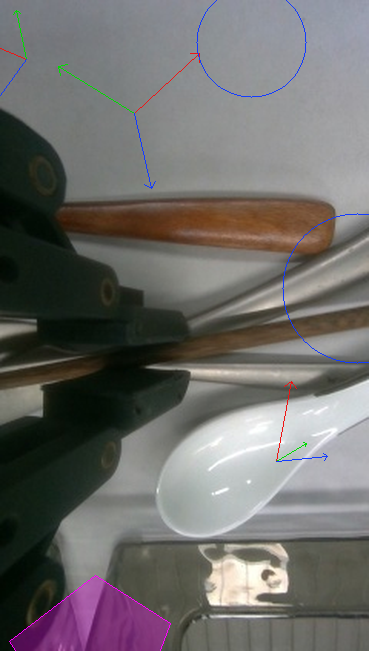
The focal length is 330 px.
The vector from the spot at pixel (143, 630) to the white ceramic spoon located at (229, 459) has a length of 64 millimetres.
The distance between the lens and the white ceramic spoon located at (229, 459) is 122 millimetres.
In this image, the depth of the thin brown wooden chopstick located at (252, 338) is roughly 95 millimetres.
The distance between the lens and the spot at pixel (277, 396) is 123 millimetres.
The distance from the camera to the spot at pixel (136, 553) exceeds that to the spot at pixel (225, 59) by 47 millimetres.
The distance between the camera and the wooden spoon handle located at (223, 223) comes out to 102 millimetres.
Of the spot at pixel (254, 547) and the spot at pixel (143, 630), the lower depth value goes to the spot at pixel (143, 630).
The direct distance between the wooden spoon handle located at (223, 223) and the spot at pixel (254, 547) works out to 132 millimetres.
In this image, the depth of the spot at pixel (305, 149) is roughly 102 millimetres.
